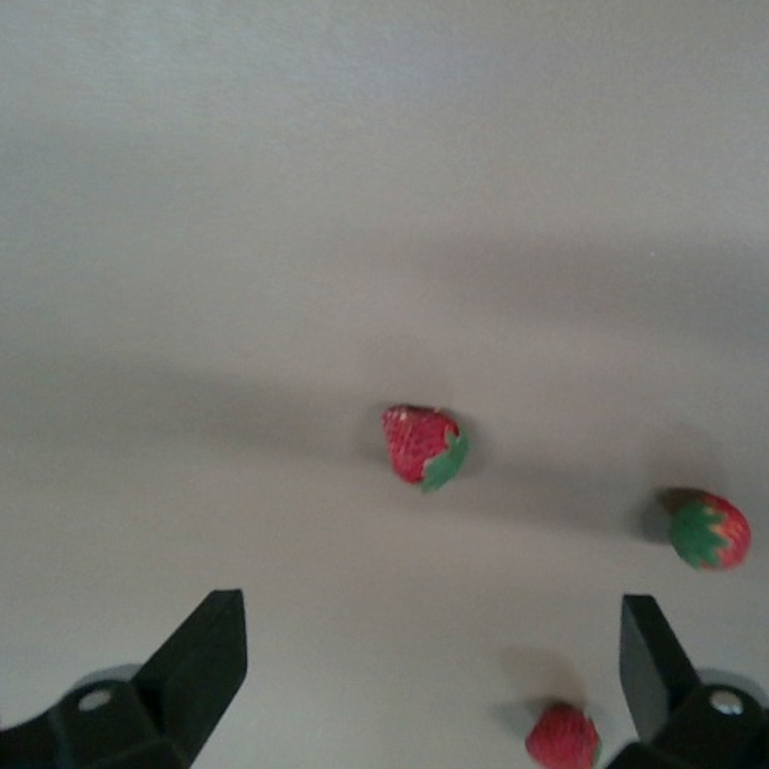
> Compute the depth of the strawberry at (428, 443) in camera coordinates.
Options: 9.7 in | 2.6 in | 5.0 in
9.7 in
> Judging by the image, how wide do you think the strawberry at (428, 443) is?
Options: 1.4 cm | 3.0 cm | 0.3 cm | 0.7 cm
3.0 cm
